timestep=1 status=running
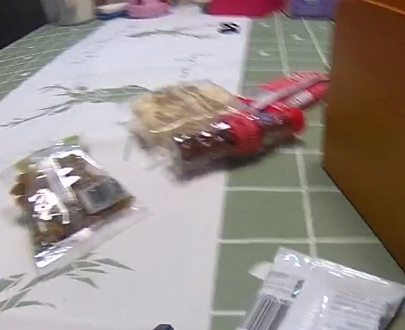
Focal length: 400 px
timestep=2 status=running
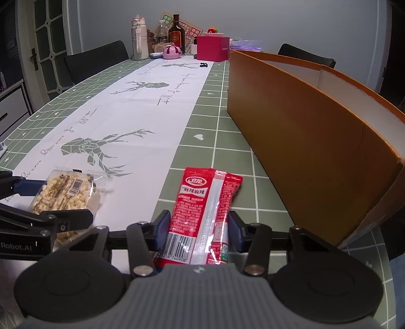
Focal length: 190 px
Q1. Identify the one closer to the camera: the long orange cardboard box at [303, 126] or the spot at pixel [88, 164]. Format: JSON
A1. {"value": "long orange cardboard box at [303, 126]"}

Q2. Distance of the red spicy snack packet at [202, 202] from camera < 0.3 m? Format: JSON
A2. {"value": true}

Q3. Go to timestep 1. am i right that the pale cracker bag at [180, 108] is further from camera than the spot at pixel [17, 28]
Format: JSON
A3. {"value": false}

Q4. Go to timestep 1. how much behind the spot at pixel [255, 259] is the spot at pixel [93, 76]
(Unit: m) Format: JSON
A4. {"value_m": 0.290}

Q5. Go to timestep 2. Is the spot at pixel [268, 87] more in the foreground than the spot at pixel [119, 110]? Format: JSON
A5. {"value": true}

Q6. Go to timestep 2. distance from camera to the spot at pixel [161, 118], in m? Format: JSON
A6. {"value_m": 0.313}

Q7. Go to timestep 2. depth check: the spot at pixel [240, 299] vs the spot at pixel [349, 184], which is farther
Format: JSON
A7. {"value": "spot at pixel [349, 184]"}

